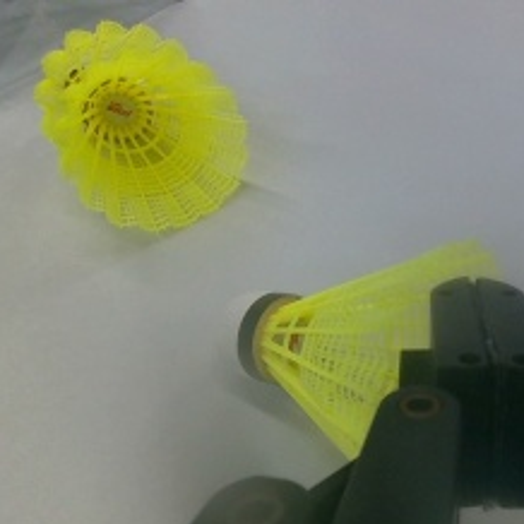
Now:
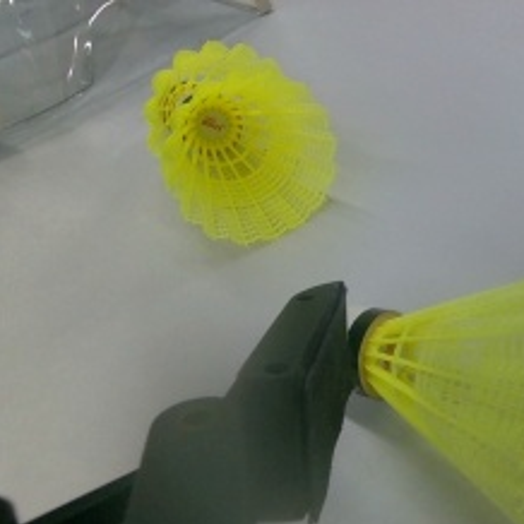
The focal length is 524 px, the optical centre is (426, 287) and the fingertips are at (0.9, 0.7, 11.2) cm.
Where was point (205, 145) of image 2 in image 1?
[112, 131]
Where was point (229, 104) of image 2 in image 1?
[135, 88]
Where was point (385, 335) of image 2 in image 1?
[280, 319]
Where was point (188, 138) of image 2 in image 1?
[91, 124]
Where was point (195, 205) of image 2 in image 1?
[98, 193]
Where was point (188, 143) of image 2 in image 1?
[91, 128]
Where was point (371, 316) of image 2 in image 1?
[267, 300]
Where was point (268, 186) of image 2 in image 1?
[180, 172]
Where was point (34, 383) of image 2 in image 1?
out of view
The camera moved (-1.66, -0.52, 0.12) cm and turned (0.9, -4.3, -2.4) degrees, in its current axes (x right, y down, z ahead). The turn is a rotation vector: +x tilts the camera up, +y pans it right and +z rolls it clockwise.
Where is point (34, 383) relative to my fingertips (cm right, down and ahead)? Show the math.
Same point in image 1: out of view, so can't triangulate
Depth by eye ≈ 17.5 cm
Right of the camera = (x - centre x) × depth / focal length = (34 - 426) × 17.5 / 524 = -13.1 cm
Down from the camera = (y - centre y) × depth / focal length = (383 - 287) × 17.5 / 524 = 3.2 cm
From the fingertips = (right, down, depth) - fingertips = (-13.1, 3.2, 17.5) - (0.9, 0.7, 11.2) = (-14.0, 2.5, 6.3) cm
Would closing now pinch that exact spot? no
